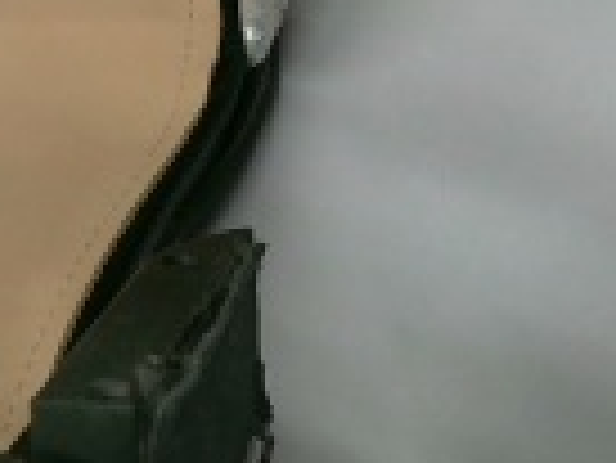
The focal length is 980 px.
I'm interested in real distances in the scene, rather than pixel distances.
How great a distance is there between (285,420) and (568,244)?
55 mm

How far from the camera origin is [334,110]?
18.2 centimetres

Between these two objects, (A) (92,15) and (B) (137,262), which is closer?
(B) (137,262)

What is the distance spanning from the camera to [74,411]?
0.07 meters

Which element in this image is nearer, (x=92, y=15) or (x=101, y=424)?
(x=101, y=424)

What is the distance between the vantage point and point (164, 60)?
17.4cm

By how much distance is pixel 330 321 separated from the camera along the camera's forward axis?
16.5cm

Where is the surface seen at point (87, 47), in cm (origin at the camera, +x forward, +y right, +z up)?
(17.9, -3.8, 3.2)

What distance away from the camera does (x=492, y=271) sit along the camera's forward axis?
0.16 m

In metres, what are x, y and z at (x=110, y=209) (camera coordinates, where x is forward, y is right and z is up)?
(0.151, -0.029, 0.003)

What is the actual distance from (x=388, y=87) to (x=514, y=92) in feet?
0.08

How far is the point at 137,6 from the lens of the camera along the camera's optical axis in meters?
0.18

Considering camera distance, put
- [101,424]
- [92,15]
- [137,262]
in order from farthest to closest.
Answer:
[92,15] → [137,262] → [101,424]

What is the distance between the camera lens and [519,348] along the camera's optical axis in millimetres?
155

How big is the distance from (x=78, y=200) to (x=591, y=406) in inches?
3.35

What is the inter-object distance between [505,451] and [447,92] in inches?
2.62

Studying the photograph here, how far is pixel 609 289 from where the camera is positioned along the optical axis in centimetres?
15.5

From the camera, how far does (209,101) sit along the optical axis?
167 mm

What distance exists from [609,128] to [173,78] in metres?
0.08

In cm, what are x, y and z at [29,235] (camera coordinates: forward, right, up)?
(15.1, -4.0, -0.1)

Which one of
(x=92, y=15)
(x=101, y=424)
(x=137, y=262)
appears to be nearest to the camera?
(x=101, y=424)
